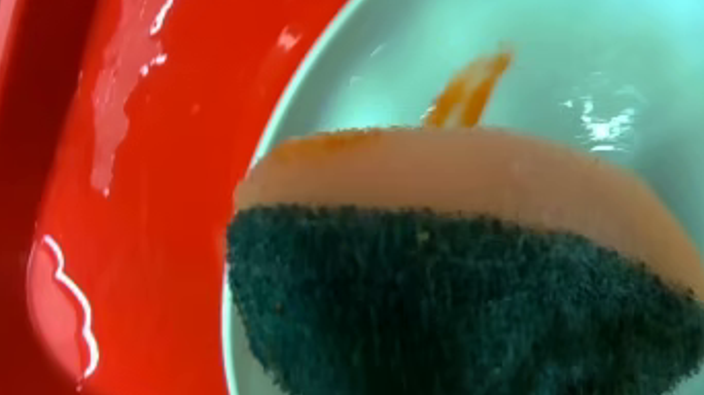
1. Is the point at (702,42) less than 30 cm away from where the picture was taken?
(A) No
(B) Yes
B
2. So how far away from us is the point at (110,210) in this picture?
(A) 16.2 cm
(B) 27.5 cm
A
3. How far off is the point at (285,75) from whoever took this picture?
(A) 8.3 cm
(B) 16.0 cm
B
4. Report the point-to-point distance between the point at (672,105) and the point at (110,210).
(A) 14.1 cm
(B) 5.1 cm
(C) 8.5 cm
(D) 23.4 cm
A
